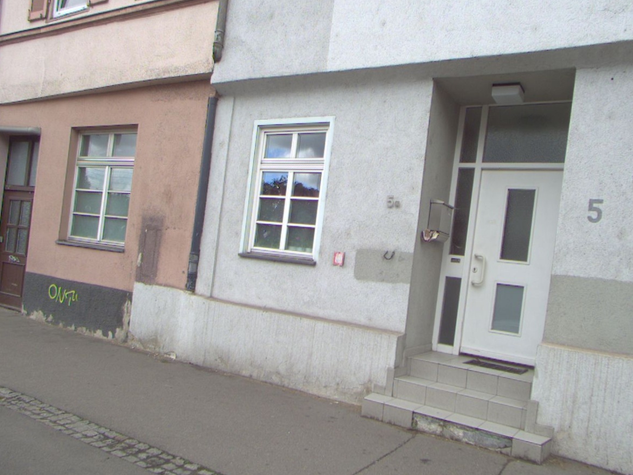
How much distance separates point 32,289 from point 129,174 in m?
2.66

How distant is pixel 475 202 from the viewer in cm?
754

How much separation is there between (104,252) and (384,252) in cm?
459

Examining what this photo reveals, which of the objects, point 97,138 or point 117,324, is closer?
point 117,324

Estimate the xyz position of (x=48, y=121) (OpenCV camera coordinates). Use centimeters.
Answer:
(-449, -186, 916)

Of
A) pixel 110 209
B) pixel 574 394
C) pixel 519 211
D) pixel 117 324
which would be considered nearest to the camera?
pixel 574 394

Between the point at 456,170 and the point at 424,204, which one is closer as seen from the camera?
the point at 424,204

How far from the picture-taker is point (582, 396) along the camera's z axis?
4.46 meters

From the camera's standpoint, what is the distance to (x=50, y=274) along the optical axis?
8784mm

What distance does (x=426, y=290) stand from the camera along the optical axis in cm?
595

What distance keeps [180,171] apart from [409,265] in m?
3.58

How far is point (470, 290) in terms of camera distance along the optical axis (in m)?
6.19

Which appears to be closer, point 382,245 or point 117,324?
point 382,245

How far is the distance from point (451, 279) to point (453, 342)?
0.96 m

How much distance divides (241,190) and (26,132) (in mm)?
4687

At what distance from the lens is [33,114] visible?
9395mm

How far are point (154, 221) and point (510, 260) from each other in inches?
188

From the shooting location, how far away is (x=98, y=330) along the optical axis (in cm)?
805

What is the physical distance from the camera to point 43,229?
8.97 meters

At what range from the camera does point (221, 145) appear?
721 cm

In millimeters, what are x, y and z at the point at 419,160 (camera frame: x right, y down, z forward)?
(1087, -769, 5696)

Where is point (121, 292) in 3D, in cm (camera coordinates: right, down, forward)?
(-286, 78, 782)

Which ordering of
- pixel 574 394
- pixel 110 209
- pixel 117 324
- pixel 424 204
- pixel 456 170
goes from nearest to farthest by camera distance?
pixel 574 394 < pixel 424 204 < pixel 456 170 < pixel 117 324 < pixel 110 209
